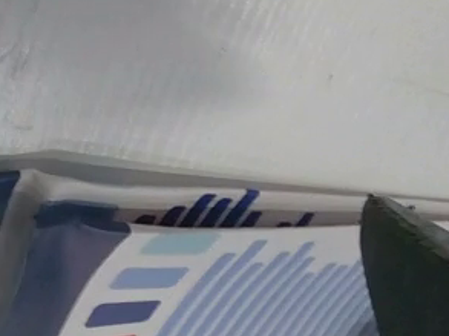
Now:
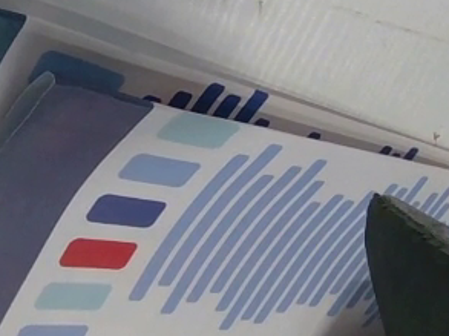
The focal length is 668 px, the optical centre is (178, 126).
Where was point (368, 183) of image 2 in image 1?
hidden
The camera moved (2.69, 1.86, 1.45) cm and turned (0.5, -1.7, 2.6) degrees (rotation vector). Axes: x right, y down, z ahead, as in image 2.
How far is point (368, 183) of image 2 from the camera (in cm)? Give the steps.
Same point in image 1: hidden, so can't triangulate
Estimated depth ≈ 23.7 cm
